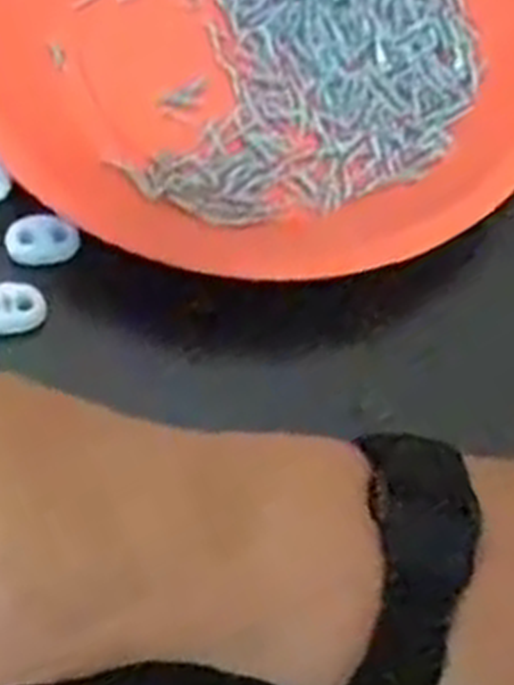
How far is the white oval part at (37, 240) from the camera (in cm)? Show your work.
Edges: (3, 240), (81, 240)
True span ~ 2.4 cm
Apparent span = 81 - 3 = 78 px
Focal length ~ 1230 px
Depth = focal length * true span / apparent span = 1230 * 2.4 / 78 = 37.8 cm
